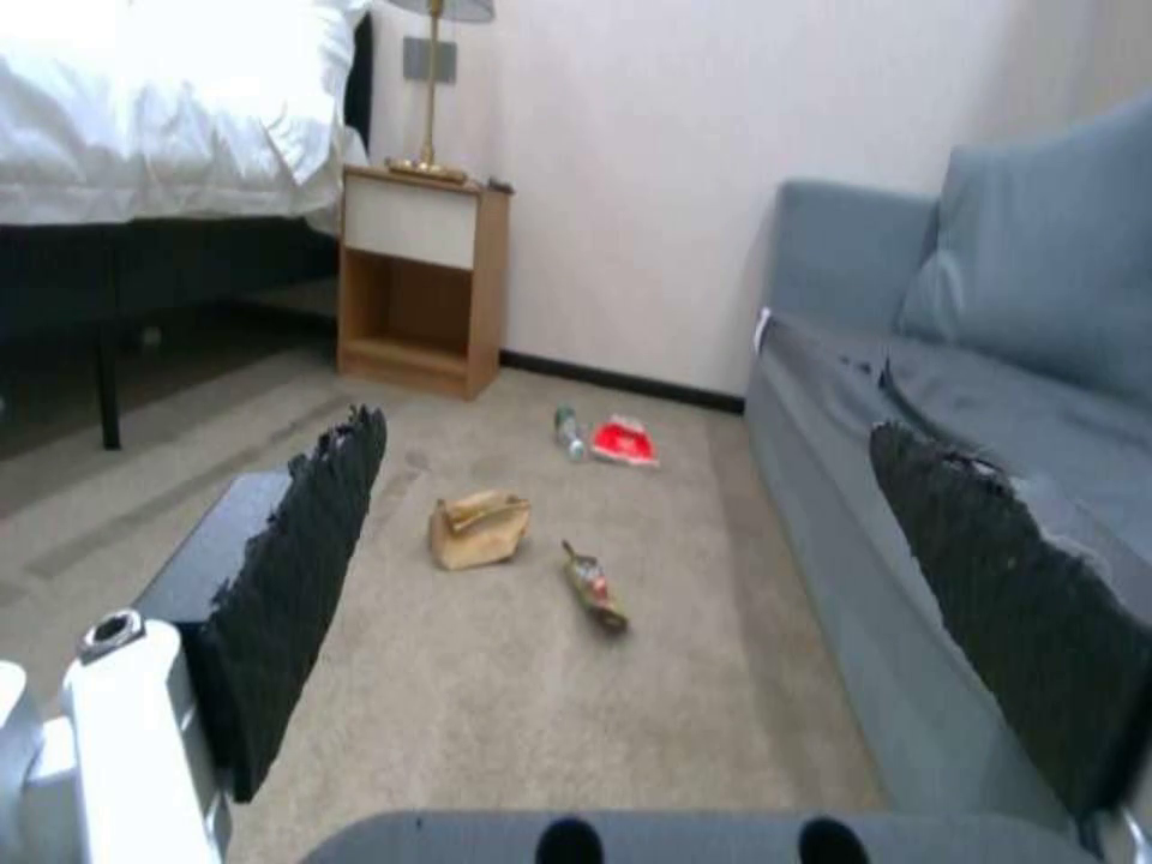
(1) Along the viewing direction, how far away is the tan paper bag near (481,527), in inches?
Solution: I'd estimate 38.0 inches.
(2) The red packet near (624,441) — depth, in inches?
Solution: Maybe 56.3 inches.
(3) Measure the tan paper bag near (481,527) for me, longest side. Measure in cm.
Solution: Somewhere around 16.9 centimeters.
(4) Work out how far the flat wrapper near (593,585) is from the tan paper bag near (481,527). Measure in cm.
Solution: They're about 19.9 centimeters apart.
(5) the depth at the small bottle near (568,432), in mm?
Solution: Maybe 1425 millimeters.
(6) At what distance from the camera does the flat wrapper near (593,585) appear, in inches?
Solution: The depth is 36.5 inches.
